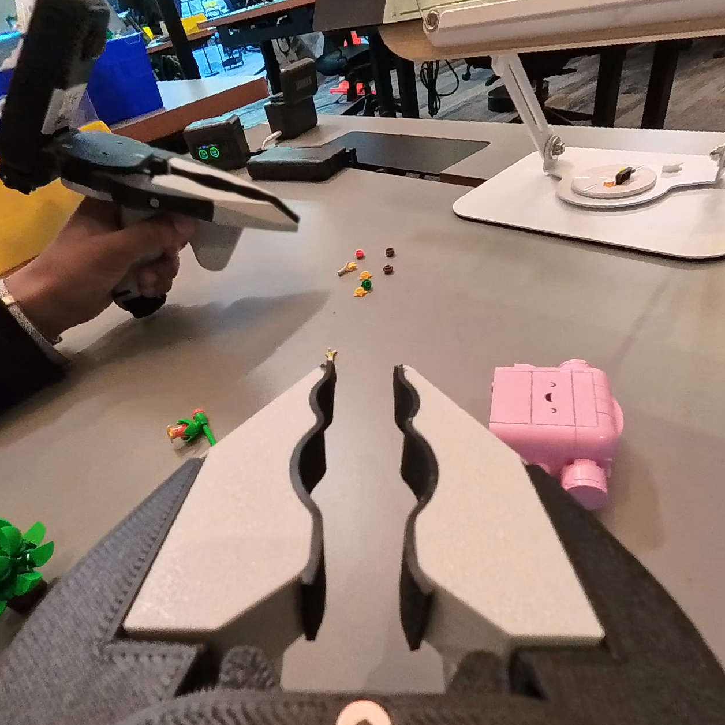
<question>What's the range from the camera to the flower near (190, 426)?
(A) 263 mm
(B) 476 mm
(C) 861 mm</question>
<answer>(A)</answer>
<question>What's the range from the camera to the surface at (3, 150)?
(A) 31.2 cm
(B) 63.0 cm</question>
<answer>(A)</answer>
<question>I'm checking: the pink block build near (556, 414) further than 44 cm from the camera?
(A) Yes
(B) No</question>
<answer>(B)</answer>
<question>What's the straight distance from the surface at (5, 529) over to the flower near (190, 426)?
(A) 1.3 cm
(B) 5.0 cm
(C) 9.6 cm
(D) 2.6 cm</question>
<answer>(C)</answer>
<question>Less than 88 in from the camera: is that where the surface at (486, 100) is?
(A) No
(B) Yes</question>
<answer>(A)</answer>
